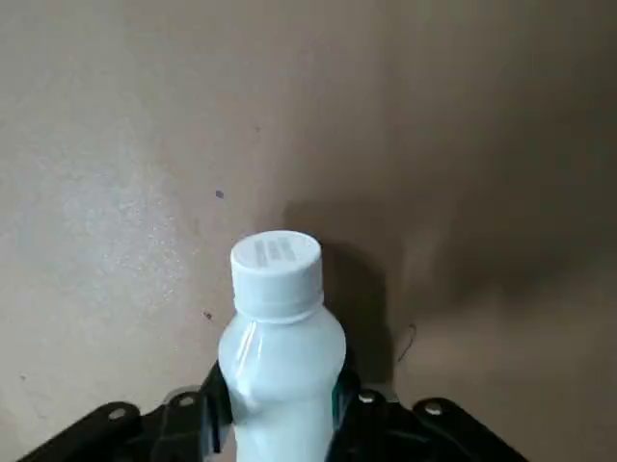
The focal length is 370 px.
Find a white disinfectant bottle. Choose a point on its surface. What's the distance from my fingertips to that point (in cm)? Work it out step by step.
Where the fingertips would meet: at (289, 363), depth ≈ 15.6 cm
White disinfectant bottle: at (281, 346), depth ≈ 11.3 cm
Ahead = object depth − fingertip depth = 11.3 − 15.6 = -4.3 cm
Right of the fingertips ≈ 0.0 cm
Down from the fingertips ≈ -2.0 cm
Distance = √(ahead² + right² + down²) = √((-4.3)² + 0.0² + (-2.0)²) = 4.7 cm
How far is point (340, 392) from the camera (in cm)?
11.8
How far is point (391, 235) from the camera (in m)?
0.13
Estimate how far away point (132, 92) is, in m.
0.12
